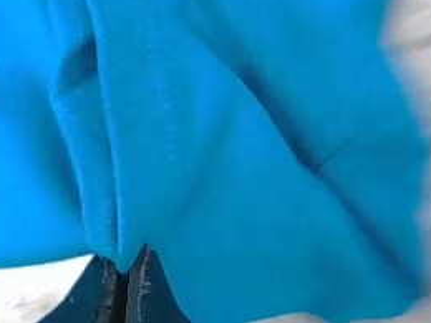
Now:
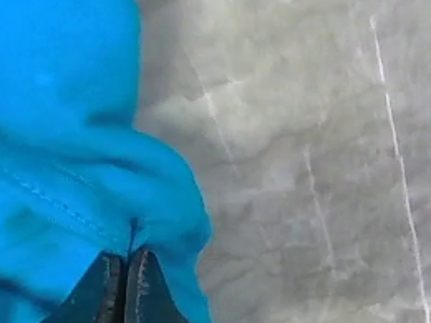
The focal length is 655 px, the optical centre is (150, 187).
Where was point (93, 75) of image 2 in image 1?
[354, 90]
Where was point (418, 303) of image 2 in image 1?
out of view
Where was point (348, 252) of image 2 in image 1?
out of view
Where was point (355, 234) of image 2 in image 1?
out of view
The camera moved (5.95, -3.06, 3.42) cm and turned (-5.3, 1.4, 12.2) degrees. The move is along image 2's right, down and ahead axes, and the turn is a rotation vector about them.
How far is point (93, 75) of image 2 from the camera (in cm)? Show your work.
In image 1: (354, 90)
Lens distortion: small
With the camera's turn undone = (354, 90) rotated by (5.3, -1.4, -12.2) degrees = (309, -12)
Shift in x = 309 − 93 = 216 px
Pixels from centre = 309 − 150 = 159 px
Depth = (focal length × move right − pixels from centre × move ahead) / shift = (655 × 5.95 − 159 × 3.42) / 216 = (3897.25 − 543.78) / 216 = 3353.47 / 216 = 15.5 cm
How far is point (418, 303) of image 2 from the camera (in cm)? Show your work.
In image 1: out of view, so can't triangulate
Estimated depth ≈ 18.0 cm
